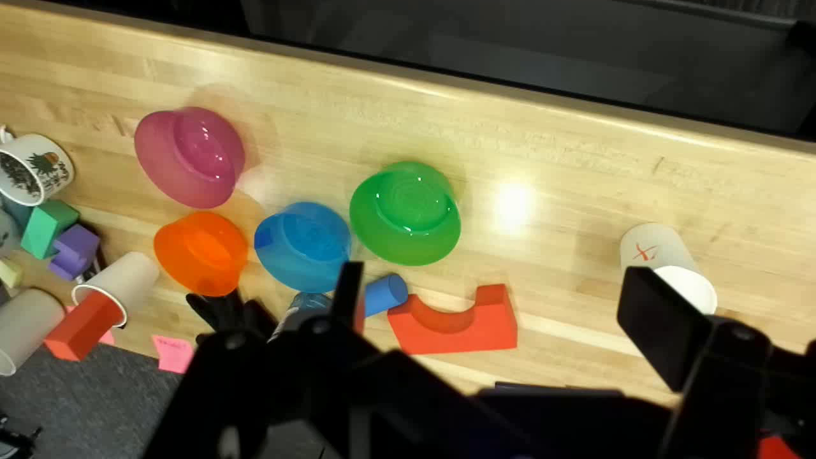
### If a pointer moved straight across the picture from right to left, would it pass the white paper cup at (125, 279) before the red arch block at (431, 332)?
no

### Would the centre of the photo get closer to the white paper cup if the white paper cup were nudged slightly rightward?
yes

